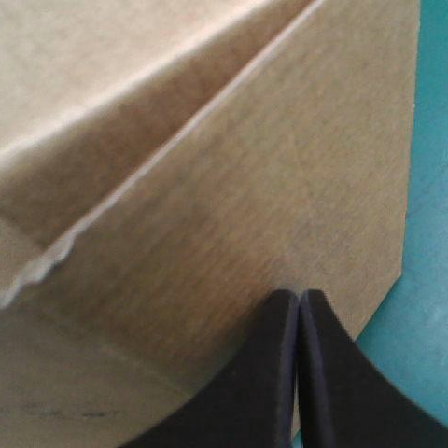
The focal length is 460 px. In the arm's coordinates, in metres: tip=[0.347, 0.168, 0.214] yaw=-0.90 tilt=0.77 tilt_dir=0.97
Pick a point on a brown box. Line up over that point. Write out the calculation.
Brown box: at (231, 168)
Where the gripper would land: (363, 352)
Gap right in the image ≈ 0.001 m
Gap up in the image ≈ 0.021 m
Image right, in the arm's axes = (cos(yaw), sin(yaw)) = (cos(-0.90), sin(-0.90)) = (0.622, -0.783)
Image up, in the arm's axes = (-sin(yaw), cos(yaw)) = (0.783, 0.622)
Move = gap right × image right + gap up × image up = 0.001 × (0.622, -0.783) + 0.021 × (0.783, 0.622) = (0.017, 0.012) m
Goal = tip + move = (0.347, 0.168) + (0.017, 0.012) = (0.364, 0.180) m
Distance to move = √(0.017² + 0.012²) = 0.021 m
Lined up before the move (within 0.02 m)? 0.021 ≥ 0.02, so no
